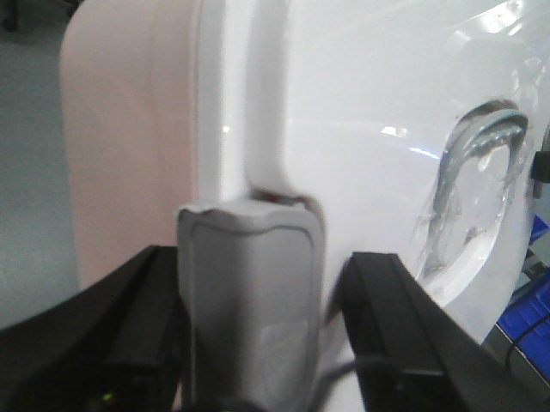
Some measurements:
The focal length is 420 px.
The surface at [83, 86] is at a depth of 13.0 cm.
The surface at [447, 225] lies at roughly 19.3 cm from the camera.
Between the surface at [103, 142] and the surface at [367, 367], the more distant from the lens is the surface at [103, 142].
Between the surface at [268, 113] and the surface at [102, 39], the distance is 5.7 cm.
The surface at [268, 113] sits 9.6 cm from the camera.
